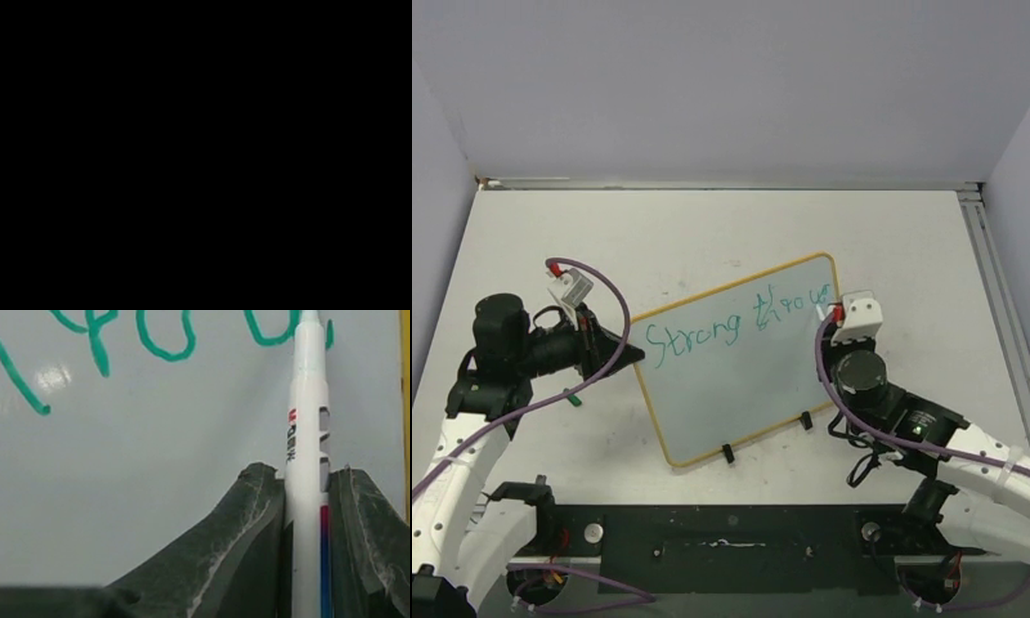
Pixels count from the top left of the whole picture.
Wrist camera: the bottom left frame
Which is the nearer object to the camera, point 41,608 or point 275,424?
point 41,608

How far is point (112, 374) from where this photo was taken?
0.177m

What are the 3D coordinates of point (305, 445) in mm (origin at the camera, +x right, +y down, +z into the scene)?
(22, -4, 134)

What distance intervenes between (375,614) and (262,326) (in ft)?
0.395

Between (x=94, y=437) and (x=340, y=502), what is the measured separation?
93 mm

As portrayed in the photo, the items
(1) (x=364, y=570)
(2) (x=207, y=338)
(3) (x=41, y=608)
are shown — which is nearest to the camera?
(3) (x=41, y=608)

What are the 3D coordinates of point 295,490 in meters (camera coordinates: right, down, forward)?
(0.018, 0.005, 0.127)

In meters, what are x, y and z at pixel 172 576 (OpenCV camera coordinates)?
(-0.004, 0.014, 0.083)

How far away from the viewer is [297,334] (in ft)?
0.521

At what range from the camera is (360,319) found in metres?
0.170

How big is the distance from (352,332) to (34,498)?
103mm

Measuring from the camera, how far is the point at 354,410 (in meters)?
0.184

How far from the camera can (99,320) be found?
6.67 inches

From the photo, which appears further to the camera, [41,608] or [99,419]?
[99,419]

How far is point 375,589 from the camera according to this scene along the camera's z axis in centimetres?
7.3

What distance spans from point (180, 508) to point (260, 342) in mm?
58

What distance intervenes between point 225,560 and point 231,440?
102 mm

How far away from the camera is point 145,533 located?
0.203 meters

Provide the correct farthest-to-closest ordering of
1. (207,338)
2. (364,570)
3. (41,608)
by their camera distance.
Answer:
(207,338) > (364,570) > (41,608)

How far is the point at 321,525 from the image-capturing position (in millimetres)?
121

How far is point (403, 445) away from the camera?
19.1 cm

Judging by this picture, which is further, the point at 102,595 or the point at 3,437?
the point at 3,437

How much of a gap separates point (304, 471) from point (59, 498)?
3.55 inches
